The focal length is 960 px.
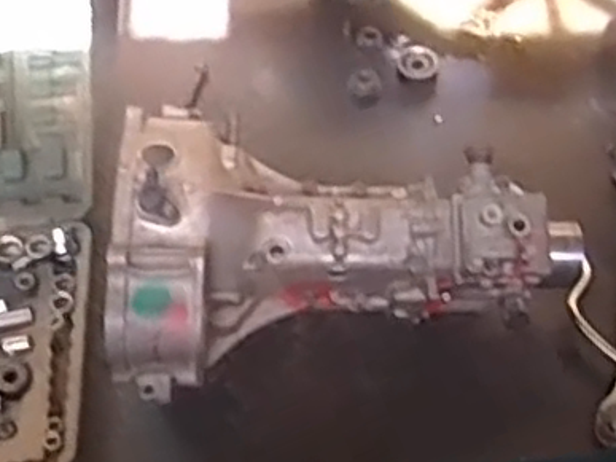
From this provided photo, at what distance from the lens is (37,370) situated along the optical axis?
1.02m

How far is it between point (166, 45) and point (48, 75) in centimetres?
21.2

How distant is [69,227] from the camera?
1123 millimetres

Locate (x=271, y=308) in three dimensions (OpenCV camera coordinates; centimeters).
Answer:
(-3.6, 7.8, 97.6)

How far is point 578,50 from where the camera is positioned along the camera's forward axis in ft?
4.28

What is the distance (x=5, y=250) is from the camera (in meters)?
1.10

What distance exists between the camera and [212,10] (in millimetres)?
1355

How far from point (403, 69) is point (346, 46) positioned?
101mm

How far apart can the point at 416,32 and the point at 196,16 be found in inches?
12.08

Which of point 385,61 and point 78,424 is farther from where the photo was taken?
point 385,61

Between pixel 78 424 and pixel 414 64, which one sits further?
pixel 414 64

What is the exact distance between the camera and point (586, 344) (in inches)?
40.98

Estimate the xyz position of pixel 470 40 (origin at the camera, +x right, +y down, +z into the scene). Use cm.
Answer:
(22.4, -26.2, 131.0)

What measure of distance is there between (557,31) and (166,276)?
736 millimetres

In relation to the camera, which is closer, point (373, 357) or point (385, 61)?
point (373, 357)

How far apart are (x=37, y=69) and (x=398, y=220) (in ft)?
1.65

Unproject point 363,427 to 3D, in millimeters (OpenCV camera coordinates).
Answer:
(63, 218, 1072)

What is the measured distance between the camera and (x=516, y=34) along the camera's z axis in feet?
4.32

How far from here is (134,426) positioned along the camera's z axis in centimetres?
103.7

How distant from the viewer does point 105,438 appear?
1030mm

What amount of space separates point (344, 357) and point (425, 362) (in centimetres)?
9.2
